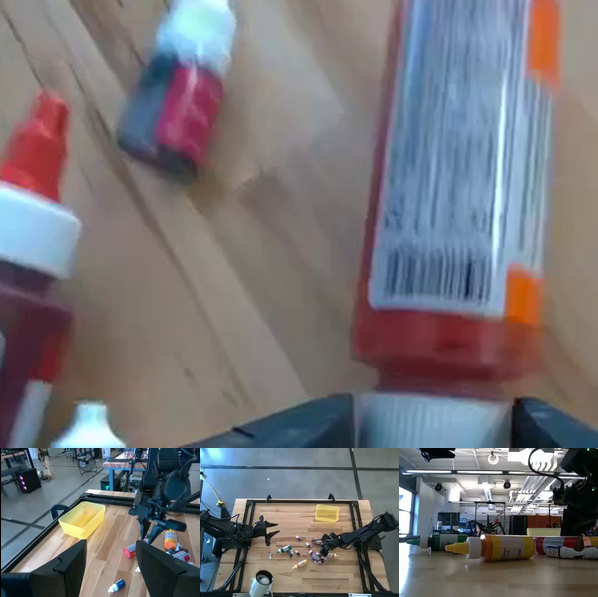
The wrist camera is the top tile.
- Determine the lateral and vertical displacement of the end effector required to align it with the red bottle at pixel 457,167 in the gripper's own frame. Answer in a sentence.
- The end effector points straight at the red bottle at pixel 457,167 after shifting 0.1 inches right and 1.7 inches up.
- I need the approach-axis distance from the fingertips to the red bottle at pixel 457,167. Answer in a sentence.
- The forward distance from the fingertips along the tool axis to the red bottle at pixel 457,167 is 0.4 inches.
